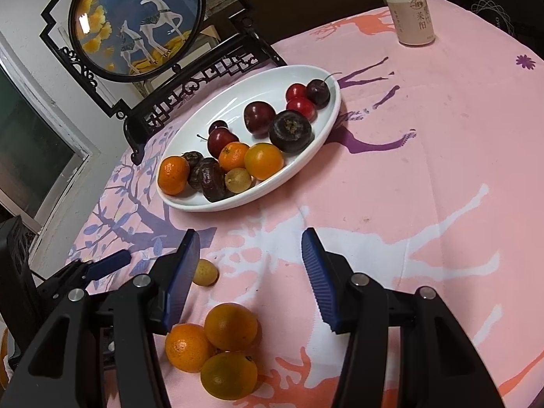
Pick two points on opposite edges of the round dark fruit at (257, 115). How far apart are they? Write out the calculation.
Physical span ≈ 4.0 cm
Opposite edges: (250, 133), (264, 102)
Span in the image = √((264 - 250)² + (133 - 102)²) = 34 px
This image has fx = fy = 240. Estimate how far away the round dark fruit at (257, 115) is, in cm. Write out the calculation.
Distance = focal length · physical span / span in the image = 240 · 4.0 / 34 = 28.2 cm
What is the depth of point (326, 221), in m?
0.178
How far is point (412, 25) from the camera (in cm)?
23.4
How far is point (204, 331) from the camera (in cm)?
13.8
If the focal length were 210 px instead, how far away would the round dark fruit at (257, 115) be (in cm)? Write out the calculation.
Distance = focal length · physical span / span in the image = 210 · 4.0 / 34 = 24.7 cm
